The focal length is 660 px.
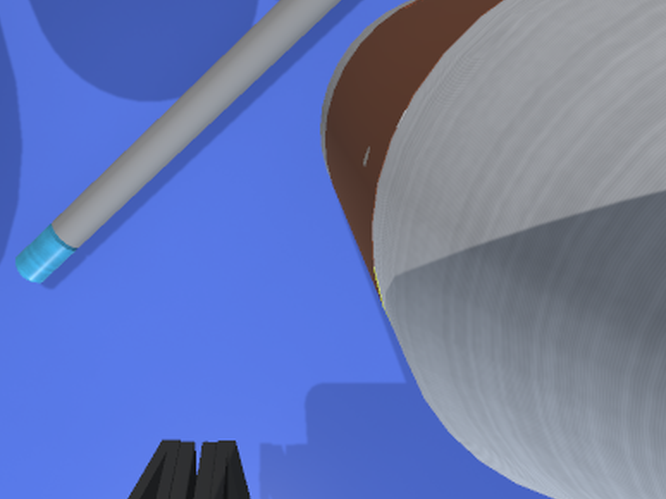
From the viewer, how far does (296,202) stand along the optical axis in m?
0.149

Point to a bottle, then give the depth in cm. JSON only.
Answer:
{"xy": [606, 231], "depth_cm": 4.2}

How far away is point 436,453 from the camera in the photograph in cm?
17.3

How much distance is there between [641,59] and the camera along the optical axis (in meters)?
0.046

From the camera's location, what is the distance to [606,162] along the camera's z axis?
0.044 m

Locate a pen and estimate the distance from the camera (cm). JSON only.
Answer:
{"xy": [238, 69], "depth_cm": 13.2}

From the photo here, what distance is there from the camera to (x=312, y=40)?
0.139 m

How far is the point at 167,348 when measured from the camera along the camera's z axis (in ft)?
0.515

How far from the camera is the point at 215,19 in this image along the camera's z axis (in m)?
0.136
